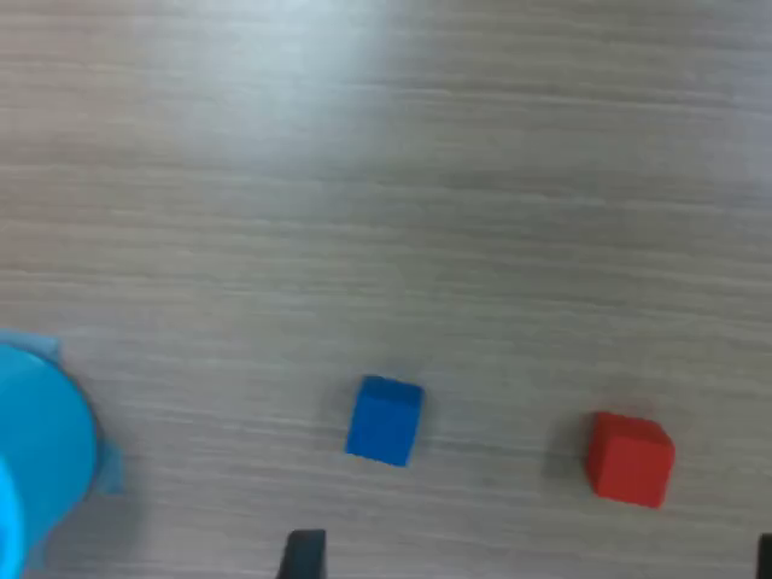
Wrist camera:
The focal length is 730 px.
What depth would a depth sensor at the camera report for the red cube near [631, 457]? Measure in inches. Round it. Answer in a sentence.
From the viewpoint of this photo, the red cube near [631, 457] is 11 inches away.
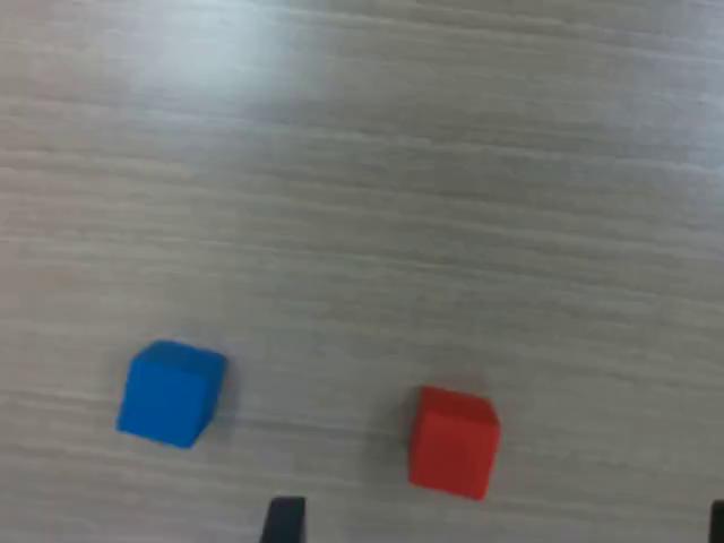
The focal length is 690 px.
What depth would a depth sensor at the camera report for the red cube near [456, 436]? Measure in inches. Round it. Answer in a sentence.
From the viewpoint of this photo, the red cube near [456, 436] is 9 inches away.
